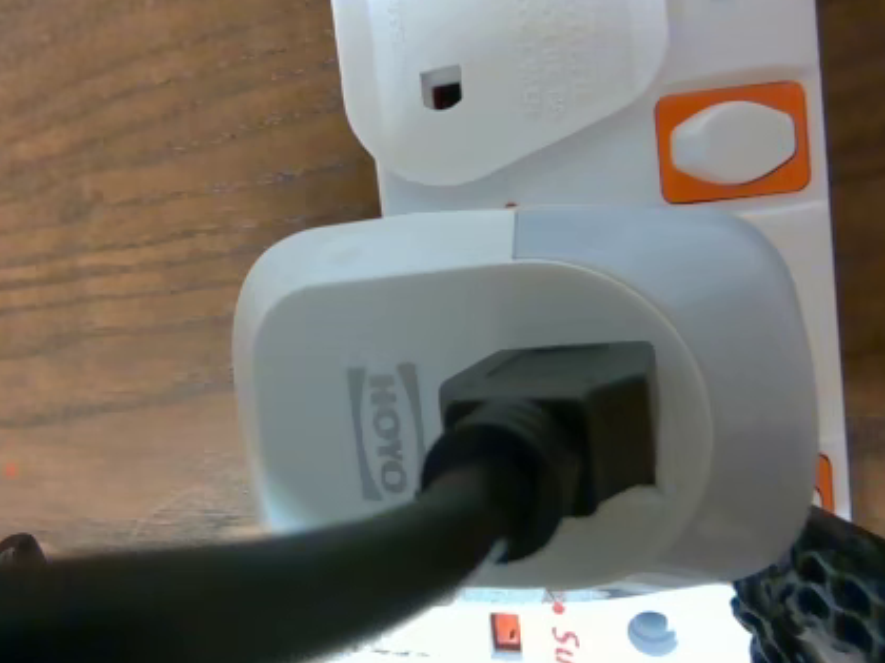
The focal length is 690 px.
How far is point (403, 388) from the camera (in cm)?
7.9
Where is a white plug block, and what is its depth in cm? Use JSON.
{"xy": [502, 36], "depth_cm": 10.0}
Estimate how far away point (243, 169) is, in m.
0.149
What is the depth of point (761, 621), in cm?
8.8
